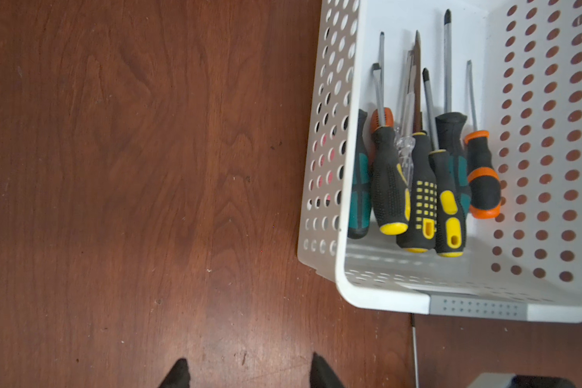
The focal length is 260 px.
sideways alignment to the white perforated bin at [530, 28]:
263 millimeters right.
Cam-frame end effector up/down to face the white perforated bin:
Up.
the white perforated bin forward separation from the fingertips along the gripper's pointing direction:
227 millimeters.
